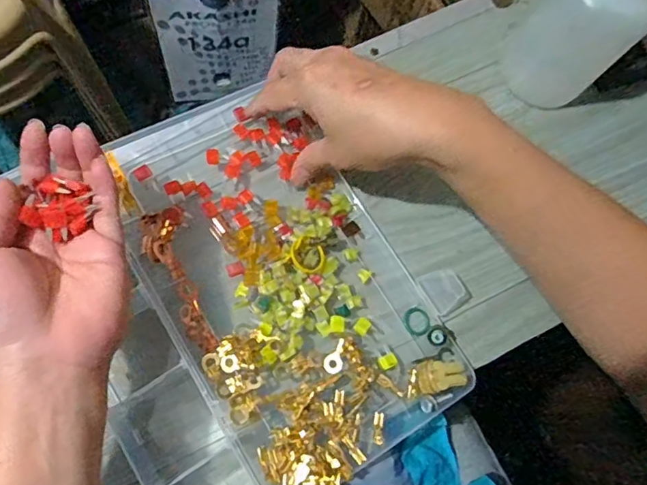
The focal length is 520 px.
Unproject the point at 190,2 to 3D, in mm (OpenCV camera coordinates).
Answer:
(-255, -450, 984)

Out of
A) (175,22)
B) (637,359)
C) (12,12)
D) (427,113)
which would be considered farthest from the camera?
(175,22)

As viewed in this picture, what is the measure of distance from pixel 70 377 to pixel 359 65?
0.785 ft

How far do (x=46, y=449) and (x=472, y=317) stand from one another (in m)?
0.291

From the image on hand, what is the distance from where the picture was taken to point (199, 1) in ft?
3.220

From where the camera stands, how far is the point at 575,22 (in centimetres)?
38.3

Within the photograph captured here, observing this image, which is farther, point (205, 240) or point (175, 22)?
point (175, 22)

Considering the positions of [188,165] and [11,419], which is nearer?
[11,419]

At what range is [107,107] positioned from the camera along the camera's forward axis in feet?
3.352

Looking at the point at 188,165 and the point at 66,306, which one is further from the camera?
the point at 188,165

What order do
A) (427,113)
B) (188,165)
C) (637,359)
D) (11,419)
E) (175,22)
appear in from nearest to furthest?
(11,419) → (427,113) → (637,359) → (188,165) → (175,22)

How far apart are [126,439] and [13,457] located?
0.113 meters

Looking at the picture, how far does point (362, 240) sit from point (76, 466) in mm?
243

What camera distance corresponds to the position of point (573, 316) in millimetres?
346

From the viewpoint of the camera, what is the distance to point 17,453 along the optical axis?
0.218 m

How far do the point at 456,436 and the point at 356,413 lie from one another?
124 mm

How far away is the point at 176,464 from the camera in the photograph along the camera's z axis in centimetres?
32.6

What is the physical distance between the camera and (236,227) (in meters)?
0.362

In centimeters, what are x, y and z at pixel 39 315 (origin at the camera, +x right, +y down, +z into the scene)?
(-13.7, 3.5, 23.3)

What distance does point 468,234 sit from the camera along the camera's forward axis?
40.1cm

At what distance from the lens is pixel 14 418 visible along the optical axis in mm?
222

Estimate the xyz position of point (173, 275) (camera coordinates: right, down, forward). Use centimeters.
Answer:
(-10.3, 2.3, 34.0)

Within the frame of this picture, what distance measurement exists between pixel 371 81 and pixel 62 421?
24.6cm
